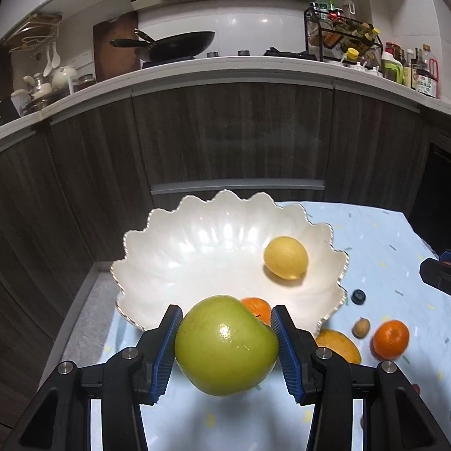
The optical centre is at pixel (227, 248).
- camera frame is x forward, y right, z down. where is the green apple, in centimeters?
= 8.3, 0.0, 3.5
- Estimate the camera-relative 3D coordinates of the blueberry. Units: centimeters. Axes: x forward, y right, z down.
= 27.0, 18.0, 5.8
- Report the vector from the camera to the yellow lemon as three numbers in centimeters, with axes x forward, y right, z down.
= 27.9, 7.3, 0.7
